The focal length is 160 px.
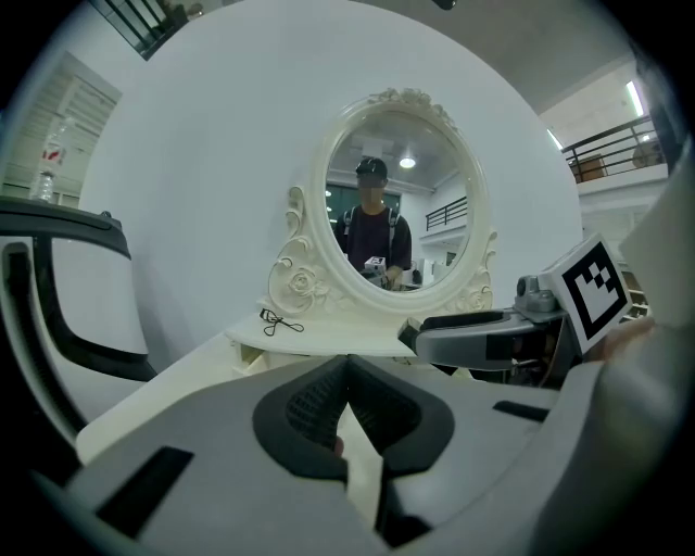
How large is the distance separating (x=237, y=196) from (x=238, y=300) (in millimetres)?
285

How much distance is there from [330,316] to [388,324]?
15.2 cm

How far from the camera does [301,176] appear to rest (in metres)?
0.367

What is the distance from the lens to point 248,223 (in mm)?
382

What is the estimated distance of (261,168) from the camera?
36.8cm

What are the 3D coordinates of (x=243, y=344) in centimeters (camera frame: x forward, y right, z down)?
(29.1, -21.1, 14.0)

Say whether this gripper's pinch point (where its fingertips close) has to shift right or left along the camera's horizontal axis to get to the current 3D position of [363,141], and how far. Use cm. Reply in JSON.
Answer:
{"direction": "right", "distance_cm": 4.2}

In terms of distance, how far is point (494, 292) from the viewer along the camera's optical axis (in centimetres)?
44.3

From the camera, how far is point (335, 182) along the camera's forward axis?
41.3 centimetres

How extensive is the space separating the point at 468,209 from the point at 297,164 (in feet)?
1.757

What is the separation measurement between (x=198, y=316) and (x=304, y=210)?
0.465m

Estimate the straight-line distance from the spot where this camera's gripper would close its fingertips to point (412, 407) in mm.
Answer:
62

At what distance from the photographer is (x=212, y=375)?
0.243 m

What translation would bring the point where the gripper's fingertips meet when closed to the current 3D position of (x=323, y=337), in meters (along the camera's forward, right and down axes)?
(0.219, -0.057, 0.073)

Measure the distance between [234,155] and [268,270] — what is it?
0.363 meters

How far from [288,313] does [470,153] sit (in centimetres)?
73.5

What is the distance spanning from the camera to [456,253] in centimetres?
44.6

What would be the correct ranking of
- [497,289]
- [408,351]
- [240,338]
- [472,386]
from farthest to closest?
[497,289] > [408,351] > [240,338] > [472,386]

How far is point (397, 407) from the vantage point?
0.188 ft

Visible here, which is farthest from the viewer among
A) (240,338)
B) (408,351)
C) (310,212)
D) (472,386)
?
(310,212)

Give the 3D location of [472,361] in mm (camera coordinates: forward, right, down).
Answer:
(98, 94, 63)

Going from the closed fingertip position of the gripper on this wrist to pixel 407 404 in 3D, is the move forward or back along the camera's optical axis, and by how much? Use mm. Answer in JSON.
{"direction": "back", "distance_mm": 57}

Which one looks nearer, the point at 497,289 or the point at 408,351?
the point at 408,351

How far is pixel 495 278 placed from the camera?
0.440 meters

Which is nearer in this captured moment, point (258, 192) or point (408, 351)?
point (408, 351)

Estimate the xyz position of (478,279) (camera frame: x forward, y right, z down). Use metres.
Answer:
(0.423, 0.400, 0.010)

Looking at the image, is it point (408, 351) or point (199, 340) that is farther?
point (199, 340)
